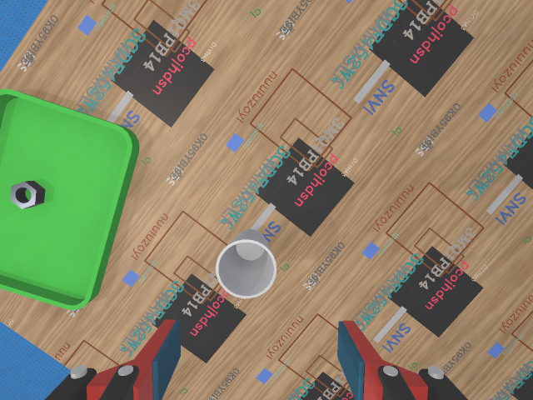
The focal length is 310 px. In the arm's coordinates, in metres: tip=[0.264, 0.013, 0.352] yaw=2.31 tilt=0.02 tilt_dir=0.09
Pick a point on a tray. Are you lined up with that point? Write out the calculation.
Tray: at (73, 198)
Where the gripper would land: (263, 222)
Offset right in the image ~ -0.258 m
Offset up in the image ~ 0.030 m
Image right, in the arm's axes = (cos(yaw), sin(yaw)) = (cos(2.31), sin(2.31)) = (-0.674, 0.739)
Image up, in the arm's axes = (-sin(yaw), cos(yaw)) = (-0.739, -0.674)
Move = offset right * image right + offset up * image up = -0.258 * (-0.674, 0.739) + 0.030 * (-0.739, -0.674) = (0.152, -0.211) m
New position = tip + move = (0.264, 0.013) + (0.152, -0.211) = (0.416, -0.198) m
Distance to move = sqrt(0.152**2 + (-0.211)**2) = 0.260 m
Lined up (within 0.02 m)? 0.260 >= 0.02, so no
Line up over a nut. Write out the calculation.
Nut: at (21, 195)
Where the gripper would land: (263, 222)
Offset right in the image ~ -0.323 m
Offset up in the image ~ 0.035 m
Image right, in the arm's axes = (cos(yaw), sin(yaw)) = (cos(2.31), sin(2.31)) = (-0.674, 0.739)
Image up, in the arm's axes = (-sin(yaw), cos(yaw)) = (-0.739, -0.674)
Move = offset right * image right + offset up * image up = -0.323 * (-0.674, 0.739) + 0.035 * (-0.739, -0.674) = (0.192, -0.262) m
New position = tip + move = (0.264, 0.013) + (0.192, -0.262) = (0.456, -0.249) m
Distance to move = sqrt(0.192**2 + (-0.262)**2) = 0.325 m
Lined up to begin with (within 0.02 m)? 0.325 >= 0.02, so no
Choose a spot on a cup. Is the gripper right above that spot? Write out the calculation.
Cup: at (246, 266)
Where the gripper would land: (263, 222)
Offset right in the image ~ -0.022 m
Offset up in the image ~ -0.055 m
Image right, in the arm's axes = (cos(yaw), sin(yaw)) = (cos(2.31), sin(2.31)) = (-0.674, 0.739)
Image up, in the arm's axes = (-sin(yaw), cos(yaw)) = (-0.739, -0.674)
Move = offset right * image right + offset up * image up = -0.022 * (-0.674, 0.739) + (-0.055) * (-0.739, -0.674) = (0.055, 0.021) m
New position = tip + move = (0.264, 0.013) + (0.055, 0.021) = (0.319, 0.034) m
Distance to move = sqrt(0.055**2 + 0.021**2) = 0.059 m
Lined up (within 0.02 m)? 0.059 >= 0.02, so no
